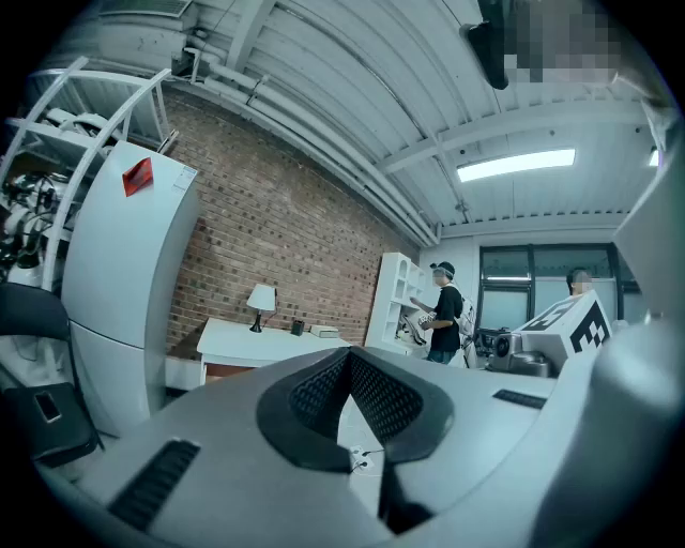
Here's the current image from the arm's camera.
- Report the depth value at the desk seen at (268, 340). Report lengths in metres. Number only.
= 1.018
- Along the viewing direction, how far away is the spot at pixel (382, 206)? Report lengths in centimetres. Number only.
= 212.6
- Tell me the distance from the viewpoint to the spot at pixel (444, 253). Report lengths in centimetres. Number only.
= 281.7
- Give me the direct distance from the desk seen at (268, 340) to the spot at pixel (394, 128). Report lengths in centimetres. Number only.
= 228.9
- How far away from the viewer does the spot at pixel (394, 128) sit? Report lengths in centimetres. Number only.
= 135.2
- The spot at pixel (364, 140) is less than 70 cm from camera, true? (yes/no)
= no
